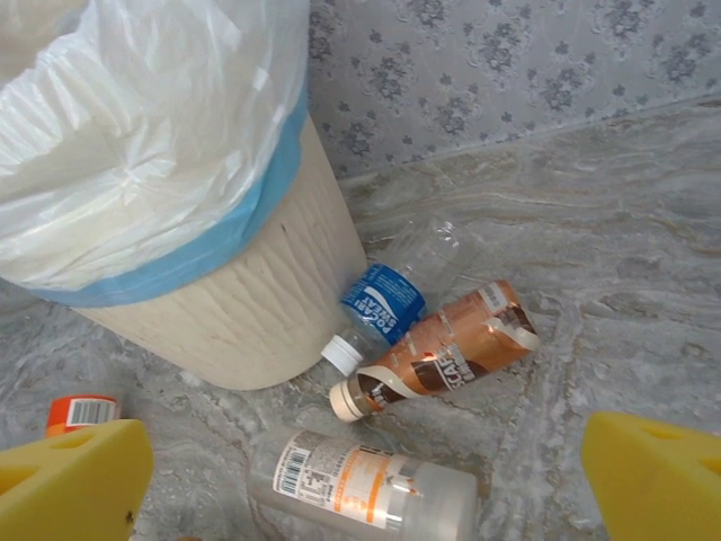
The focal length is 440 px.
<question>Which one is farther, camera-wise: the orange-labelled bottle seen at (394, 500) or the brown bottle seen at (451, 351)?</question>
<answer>Comparing the orange-labelled bottle seen at (394, 500) with the brown bottle seen at (451, 351), the object at greater depth is the brown bottle.</answer>
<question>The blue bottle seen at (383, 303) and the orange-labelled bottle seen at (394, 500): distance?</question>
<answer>From the blue bottle seen at (383, 303) to the orange-labelled bottle seen at (394, 500) it is 0.141 m.</answer>
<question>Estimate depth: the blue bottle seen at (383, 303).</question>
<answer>In camera coordinates, the blue bottle seen at (383, 303) has a depth of 0.349 m.</answer>
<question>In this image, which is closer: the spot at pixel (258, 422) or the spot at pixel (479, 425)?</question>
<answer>In the comparison between the spot at pixel (258, 422) and the spot at pixel (479, 425), the closer to the camera is the spot at pixel (479, 425).</answer>
